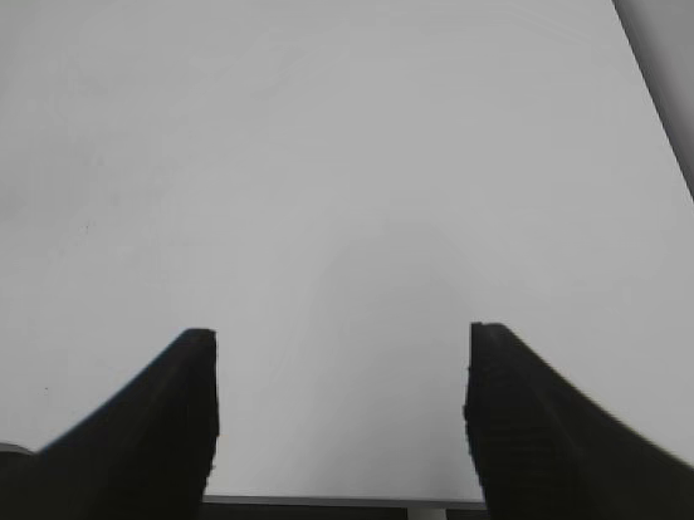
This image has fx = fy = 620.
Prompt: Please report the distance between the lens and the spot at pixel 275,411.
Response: 35.3 cm.

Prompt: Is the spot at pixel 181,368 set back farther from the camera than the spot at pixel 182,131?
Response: No.

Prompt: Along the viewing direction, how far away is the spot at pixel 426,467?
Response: Around 33.7 cm.

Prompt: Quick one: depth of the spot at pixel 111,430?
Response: Maybe 8.3 cm.

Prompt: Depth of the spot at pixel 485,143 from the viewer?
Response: The camera is 47.4 cm from the spot at pixel 485,143.

